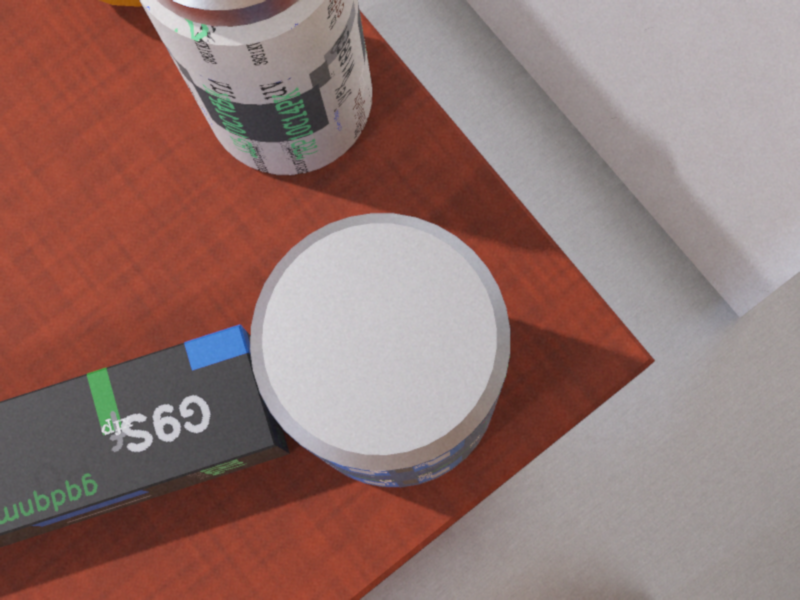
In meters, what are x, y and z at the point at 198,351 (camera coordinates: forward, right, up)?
(0.433, -0.068, -0.017)

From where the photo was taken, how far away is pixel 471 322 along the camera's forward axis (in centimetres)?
35.8

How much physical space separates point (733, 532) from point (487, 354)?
0.796m

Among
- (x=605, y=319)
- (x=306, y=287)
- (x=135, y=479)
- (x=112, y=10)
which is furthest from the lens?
(x=112, y=10)

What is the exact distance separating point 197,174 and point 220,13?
151 millimetres

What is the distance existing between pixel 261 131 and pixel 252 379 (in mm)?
83

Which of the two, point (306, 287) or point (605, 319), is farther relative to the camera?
point (605, 319)

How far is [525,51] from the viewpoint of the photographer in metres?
1.137

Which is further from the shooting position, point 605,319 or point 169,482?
point 605,319

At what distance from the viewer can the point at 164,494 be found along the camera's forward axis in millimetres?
461

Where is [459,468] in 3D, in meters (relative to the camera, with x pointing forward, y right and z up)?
(0.460, 0.021, -0.061)

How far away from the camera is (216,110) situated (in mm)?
420

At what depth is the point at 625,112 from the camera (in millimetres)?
1022

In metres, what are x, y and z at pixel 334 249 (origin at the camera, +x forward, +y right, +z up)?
(0.363, -0.019, 0.014)

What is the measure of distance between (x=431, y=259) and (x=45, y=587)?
20.1 cm

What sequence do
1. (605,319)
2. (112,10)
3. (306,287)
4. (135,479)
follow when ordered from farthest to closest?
(112,10) → (605,319) → (135,479) → (306,287)

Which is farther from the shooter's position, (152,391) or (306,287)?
(152,391)

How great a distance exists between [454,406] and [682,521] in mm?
786

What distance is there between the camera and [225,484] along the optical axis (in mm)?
462

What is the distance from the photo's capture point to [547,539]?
1.091 meters

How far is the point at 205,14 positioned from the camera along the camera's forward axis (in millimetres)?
340

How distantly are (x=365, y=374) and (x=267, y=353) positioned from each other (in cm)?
2.8

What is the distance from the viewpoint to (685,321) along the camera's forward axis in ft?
3.681
